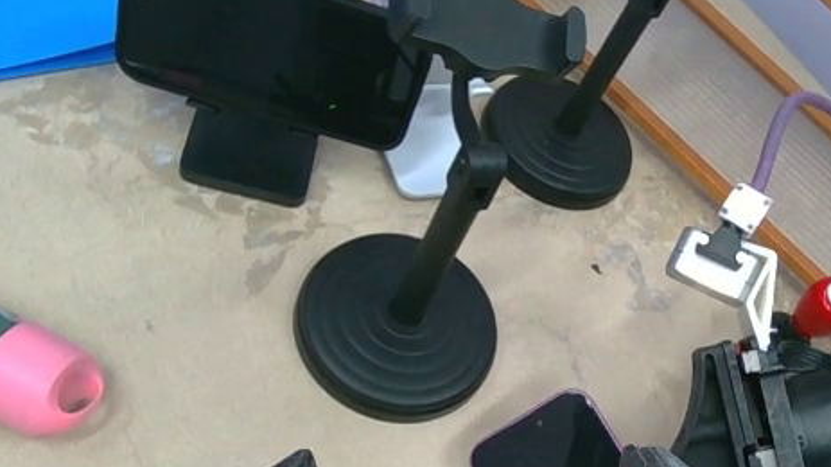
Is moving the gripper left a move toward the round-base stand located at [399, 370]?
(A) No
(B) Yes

B

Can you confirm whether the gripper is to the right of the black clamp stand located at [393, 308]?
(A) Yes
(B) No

A

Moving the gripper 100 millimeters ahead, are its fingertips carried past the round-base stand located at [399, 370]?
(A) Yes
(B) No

B

